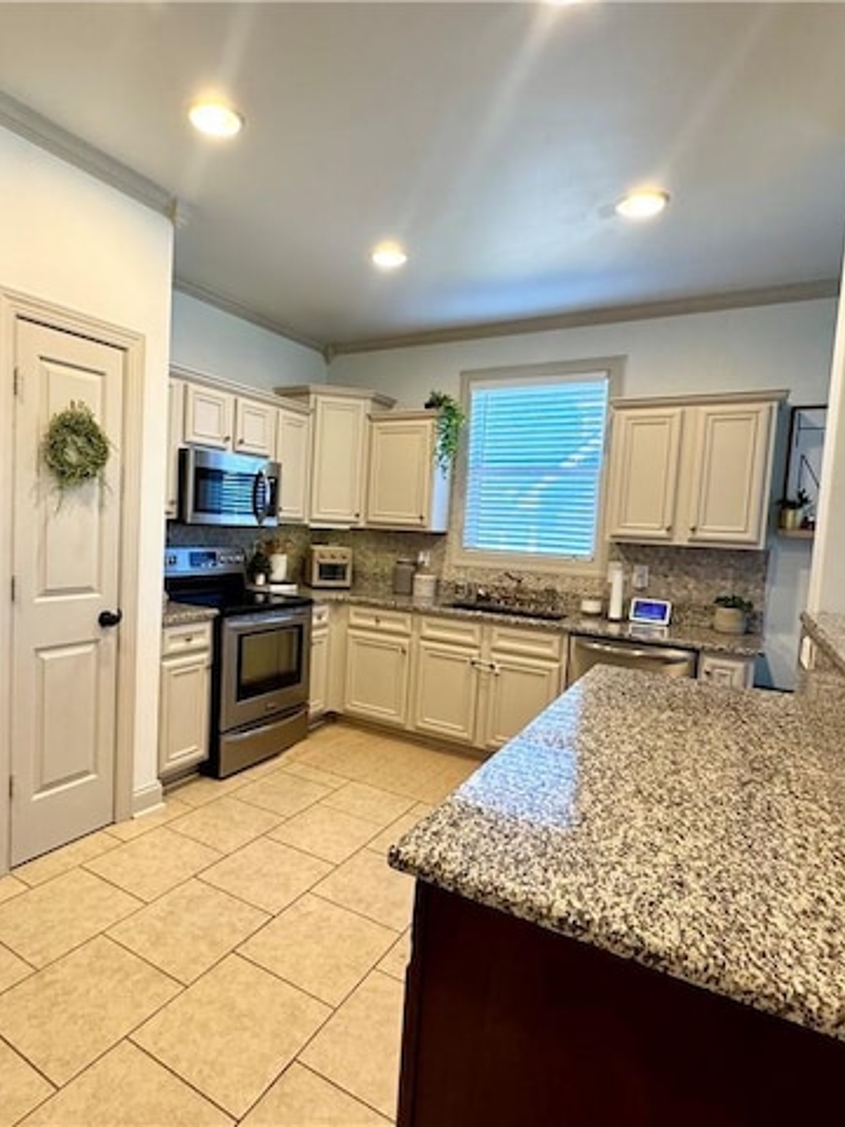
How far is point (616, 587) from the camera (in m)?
3.86
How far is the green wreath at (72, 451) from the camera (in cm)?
247.9
